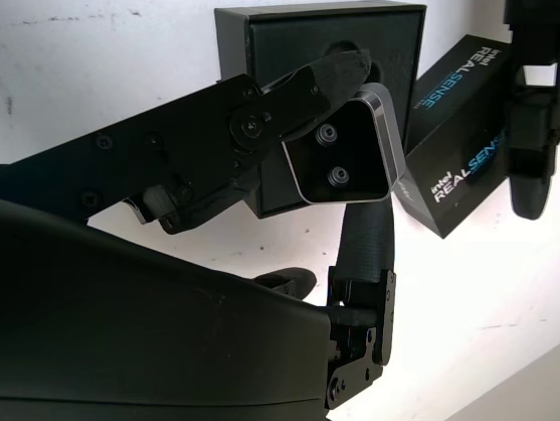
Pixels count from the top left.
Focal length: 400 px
Input: Of the two, the spot at x=541, y=376 and the spot at x=189, y=68, which is closest to the camera? Answer in a sentence.
Output: For the spot at x=541, y=376 versus the spot at x=189, y=68, closer to the camera is the spot at x=189, y=68.
Input: How big is the depth gap between the spot at x=538, y=153 and the spot at x=94, y=126? Answer in a sentence.
Output: The difference in camera distance, the spot at x=538, y=153 minus the spot at x=94, y=126, is 0.047 meters.
Input: Report the depth value at the spot at x=459, y=74. Answer in a sentence.
Output: The estimated depth of the spot at x=459, y=74 from the camera is 0.219 meters.
Input: If I'm looking through this camera, how far away is the spot at x=376, y=15? Answer in a sentence.
Output: In camera coordinates, the spot at x=376, y=15 has a depth of 0.159 meters.
Input: what depth is the spot at x=289, y=51 at
Answer in a sentence.
Output: Along the camera's viewing axis, the spot at x=289, y=51 is 0.152 meters out.
Input: Estimate the real-world distance between the spot at x=289, y=51 and the spot at x=189, y=68. Answer in a sentence.
Output: The 3D distance between the spot at x=289, y=51 and the spot at x=189, y=68 comes to 0.051 meters.
